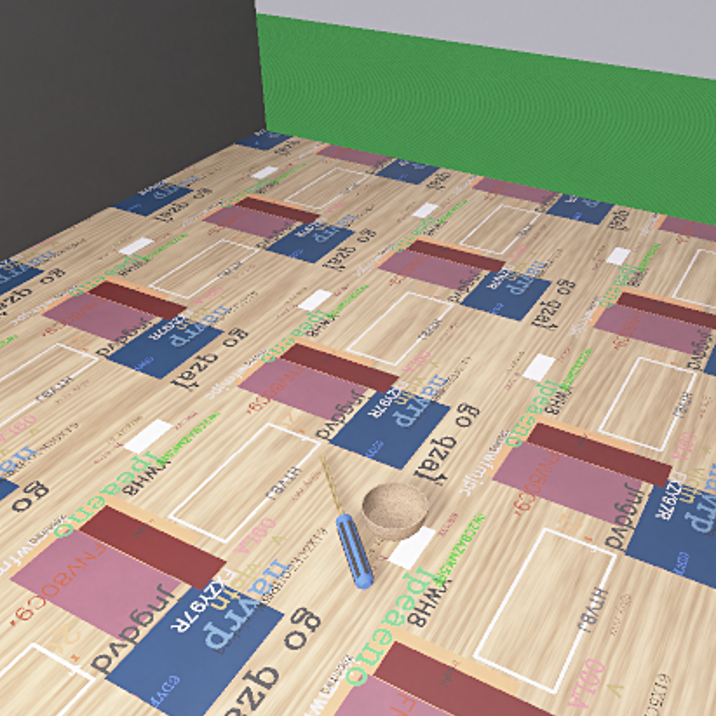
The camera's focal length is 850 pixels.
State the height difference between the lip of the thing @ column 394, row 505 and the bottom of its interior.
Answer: approx. 0.017 m
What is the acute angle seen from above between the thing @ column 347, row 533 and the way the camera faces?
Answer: approx. 13°
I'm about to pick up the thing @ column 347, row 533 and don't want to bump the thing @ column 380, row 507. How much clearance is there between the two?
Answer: approx. 0.007 m
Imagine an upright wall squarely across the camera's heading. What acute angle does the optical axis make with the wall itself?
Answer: approx. 55°
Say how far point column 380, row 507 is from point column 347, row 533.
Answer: approx. 0.046 m
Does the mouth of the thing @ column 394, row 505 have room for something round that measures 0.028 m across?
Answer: yes
